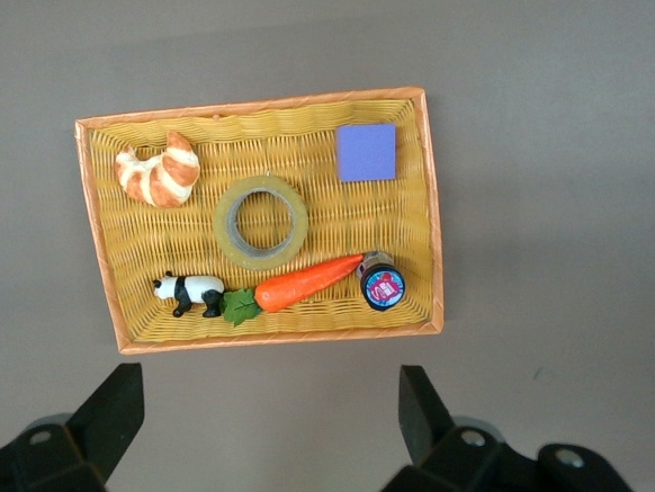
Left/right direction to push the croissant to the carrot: right.
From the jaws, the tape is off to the left as seen in the photo.
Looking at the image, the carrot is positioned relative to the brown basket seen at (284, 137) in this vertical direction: down.
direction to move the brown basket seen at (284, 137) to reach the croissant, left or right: left
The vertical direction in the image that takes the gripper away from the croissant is down.
